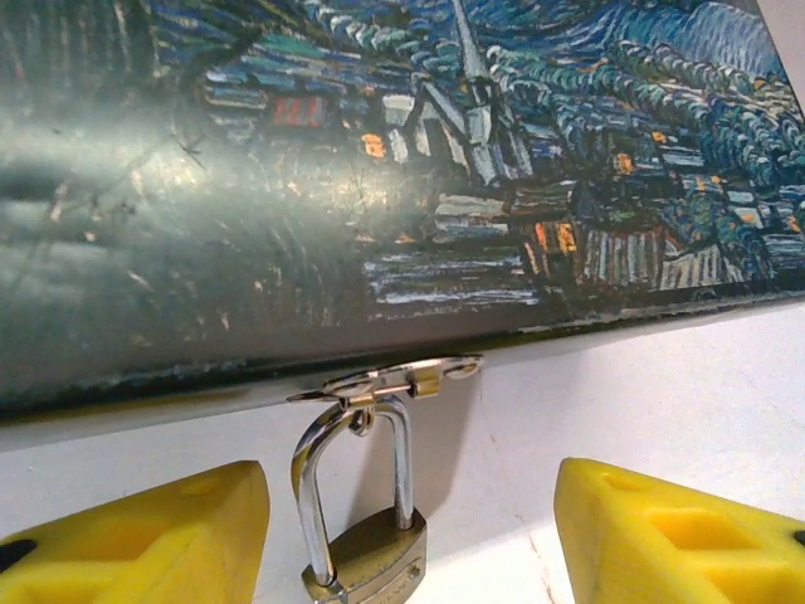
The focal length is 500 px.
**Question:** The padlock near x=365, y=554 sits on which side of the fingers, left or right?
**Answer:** It's left for the padlock near x=365, y=554.

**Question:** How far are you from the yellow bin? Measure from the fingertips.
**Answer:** I can't find the yellow bin in this picture.

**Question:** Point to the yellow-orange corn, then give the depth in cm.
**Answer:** I can't see the yellow-orange corn here.

